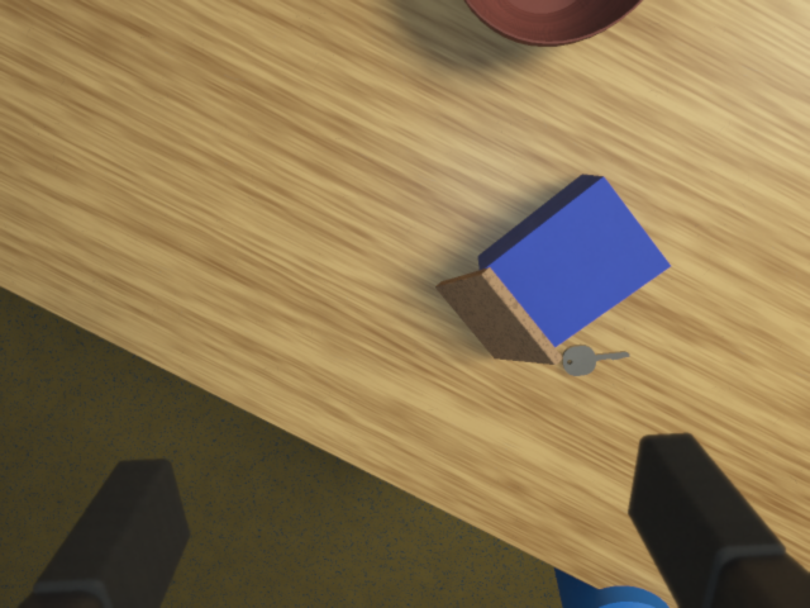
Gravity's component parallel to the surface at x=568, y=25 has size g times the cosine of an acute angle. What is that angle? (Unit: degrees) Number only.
38
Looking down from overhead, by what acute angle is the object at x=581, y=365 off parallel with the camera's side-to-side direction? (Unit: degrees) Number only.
9
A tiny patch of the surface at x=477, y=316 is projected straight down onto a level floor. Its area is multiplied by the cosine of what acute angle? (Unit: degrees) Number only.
62
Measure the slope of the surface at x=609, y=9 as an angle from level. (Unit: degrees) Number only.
61
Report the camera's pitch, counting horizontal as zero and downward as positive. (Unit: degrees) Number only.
74
